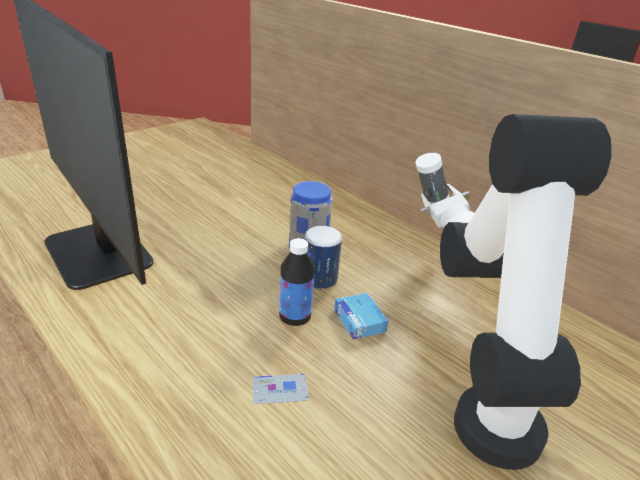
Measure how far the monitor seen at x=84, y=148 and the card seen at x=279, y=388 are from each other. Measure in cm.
52.8
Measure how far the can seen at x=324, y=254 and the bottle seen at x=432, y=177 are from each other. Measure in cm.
27.5
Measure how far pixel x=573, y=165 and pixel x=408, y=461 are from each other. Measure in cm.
44.6
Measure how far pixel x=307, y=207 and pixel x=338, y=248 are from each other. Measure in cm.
11.7
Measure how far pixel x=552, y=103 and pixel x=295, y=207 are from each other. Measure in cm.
63.2
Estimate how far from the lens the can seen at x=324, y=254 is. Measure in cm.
95.4
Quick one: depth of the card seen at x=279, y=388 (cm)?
78.3
